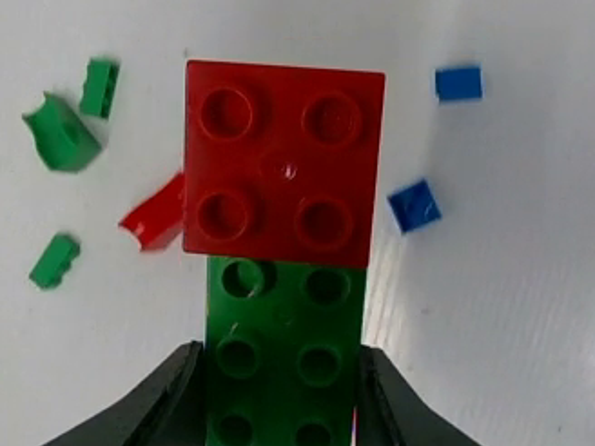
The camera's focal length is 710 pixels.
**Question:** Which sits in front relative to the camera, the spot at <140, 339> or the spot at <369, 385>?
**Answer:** The spot at <369, 385>.

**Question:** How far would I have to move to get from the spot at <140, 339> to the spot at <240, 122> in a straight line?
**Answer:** 20.9 centimetres.

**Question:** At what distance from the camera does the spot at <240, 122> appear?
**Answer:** 11.5 centimetres.

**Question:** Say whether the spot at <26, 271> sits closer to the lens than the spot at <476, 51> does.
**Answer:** No.

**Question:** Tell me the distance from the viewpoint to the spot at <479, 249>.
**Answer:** 26.5 centimetres.

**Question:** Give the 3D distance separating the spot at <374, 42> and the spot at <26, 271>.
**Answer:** 18.2 centimetres.

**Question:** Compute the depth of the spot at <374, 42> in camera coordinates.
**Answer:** 27.6 centimetres.

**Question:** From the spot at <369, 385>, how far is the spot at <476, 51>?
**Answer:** 18.0 centimetres.

